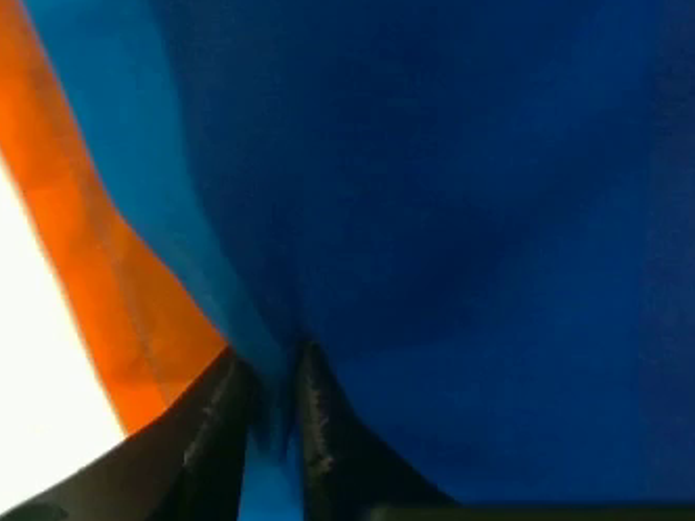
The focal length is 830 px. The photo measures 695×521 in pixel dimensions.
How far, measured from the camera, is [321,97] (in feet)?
0.400

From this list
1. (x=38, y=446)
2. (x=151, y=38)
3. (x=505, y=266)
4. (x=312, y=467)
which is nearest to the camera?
(x=312, y=467)

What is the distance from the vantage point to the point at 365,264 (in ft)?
0.450

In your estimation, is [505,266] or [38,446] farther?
[38,446]

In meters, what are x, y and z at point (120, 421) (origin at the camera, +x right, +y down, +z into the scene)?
(-0.045, 0.032, 0.161)

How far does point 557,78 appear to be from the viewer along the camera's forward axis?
12.1 centimetres

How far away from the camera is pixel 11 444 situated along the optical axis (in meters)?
0.165

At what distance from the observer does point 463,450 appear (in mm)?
159

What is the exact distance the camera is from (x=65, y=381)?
15.6 cm

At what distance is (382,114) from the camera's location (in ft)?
0.406

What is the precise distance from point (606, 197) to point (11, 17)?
3.74 inches

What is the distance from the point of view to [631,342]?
0.489ft

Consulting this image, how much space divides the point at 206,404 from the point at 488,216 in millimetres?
55

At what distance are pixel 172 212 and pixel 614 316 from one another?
7.9 centimetres

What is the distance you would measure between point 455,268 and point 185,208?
0.151ft

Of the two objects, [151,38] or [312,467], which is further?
[151,38]

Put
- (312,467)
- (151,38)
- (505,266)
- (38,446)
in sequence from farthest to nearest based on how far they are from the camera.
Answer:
(38,446), (505,266), (151,38), (312,467)

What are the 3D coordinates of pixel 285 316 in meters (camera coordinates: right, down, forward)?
(-0.011, 0.010, 0.140)

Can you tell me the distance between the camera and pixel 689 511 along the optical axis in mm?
34

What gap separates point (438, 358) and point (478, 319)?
0.011m

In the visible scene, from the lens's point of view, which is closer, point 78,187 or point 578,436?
point 78,187

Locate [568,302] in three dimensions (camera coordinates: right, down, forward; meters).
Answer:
(0.038, 0.007, 0.144)

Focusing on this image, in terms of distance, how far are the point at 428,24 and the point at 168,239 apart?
5.4 cm
